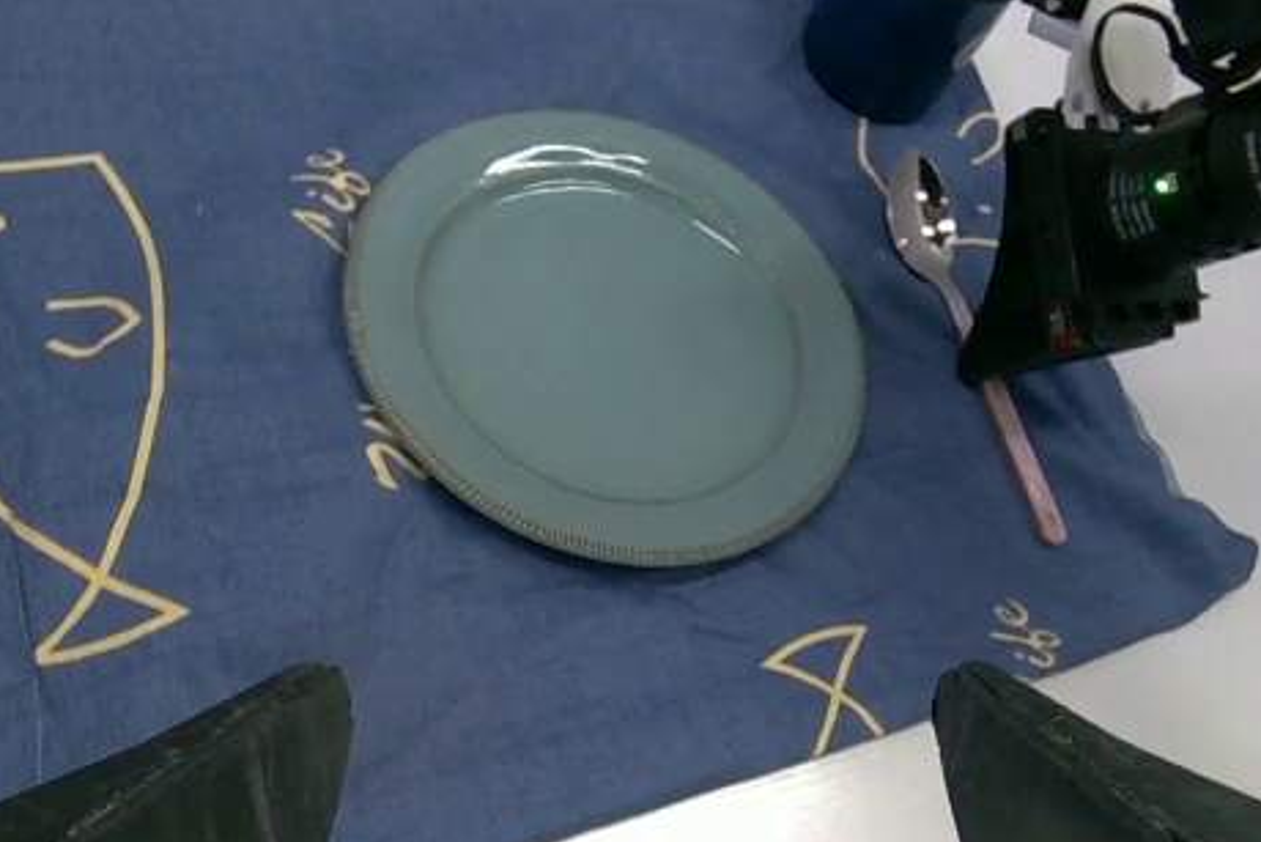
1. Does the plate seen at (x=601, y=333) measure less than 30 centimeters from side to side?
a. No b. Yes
b
